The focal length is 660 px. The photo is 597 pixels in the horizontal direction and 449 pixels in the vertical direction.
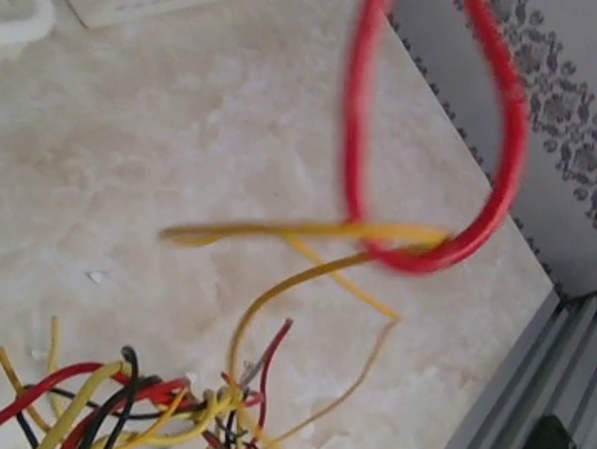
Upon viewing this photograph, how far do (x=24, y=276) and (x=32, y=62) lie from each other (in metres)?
0.129

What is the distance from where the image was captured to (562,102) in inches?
26.52

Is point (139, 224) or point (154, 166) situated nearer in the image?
point (139, 224)

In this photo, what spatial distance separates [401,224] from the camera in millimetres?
535

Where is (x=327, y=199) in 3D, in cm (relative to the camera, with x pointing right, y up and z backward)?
(2.1, 1.9, -48.7)

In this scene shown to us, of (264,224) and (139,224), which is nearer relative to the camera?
(139,224)

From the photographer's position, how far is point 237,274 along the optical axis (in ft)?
1.317

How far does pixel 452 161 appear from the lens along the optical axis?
63.5cm

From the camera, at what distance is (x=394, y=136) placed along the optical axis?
58.4cm

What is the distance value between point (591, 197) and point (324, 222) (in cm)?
36.0

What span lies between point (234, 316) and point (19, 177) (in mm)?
142

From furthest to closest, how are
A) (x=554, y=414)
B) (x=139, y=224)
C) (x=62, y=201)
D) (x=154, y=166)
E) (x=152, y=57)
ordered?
(x=554, y=414)
(x=152, y=57)
(x=154, y=166)
(x=139, y=224)
(x=62, y=201)

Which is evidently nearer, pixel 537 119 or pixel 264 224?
pixel 264 224

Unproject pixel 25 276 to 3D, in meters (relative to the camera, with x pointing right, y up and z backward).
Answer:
(-0.132, -0.025, -0.312)

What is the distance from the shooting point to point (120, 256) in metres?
0.352

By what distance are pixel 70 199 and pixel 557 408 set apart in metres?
0.448

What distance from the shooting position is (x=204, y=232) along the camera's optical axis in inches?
15.63

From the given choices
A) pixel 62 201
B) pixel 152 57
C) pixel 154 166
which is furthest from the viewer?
pixel 152 57

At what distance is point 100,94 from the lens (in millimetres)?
387

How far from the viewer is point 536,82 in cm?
68.2

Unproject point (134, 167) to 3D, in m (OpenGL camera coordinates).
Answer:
(-0.096, 0.033, -0.382)

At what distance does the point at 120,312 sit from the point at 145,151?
10.5 cm

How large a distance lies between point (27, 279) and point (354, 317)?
8.81 inches
